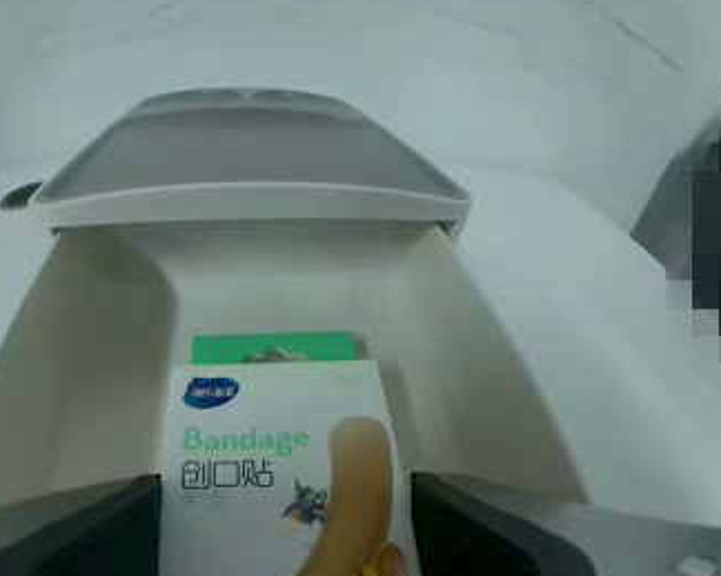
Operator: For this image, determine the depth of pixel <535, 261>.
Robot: Maybe 32.5 cm.
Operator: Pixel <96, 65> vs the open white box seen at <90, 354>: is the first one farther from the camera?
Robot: Yes
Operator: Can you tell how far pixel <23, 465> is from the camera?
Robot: It's about 6.5 cm away.
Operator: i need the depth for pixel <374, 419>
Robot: About 9.6 cm.
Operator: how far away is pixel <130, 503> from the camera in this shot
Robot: Close to 5.3 cm.
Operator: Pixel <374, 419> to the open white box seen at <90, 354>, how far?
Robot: My estimate is 12.8 cm.
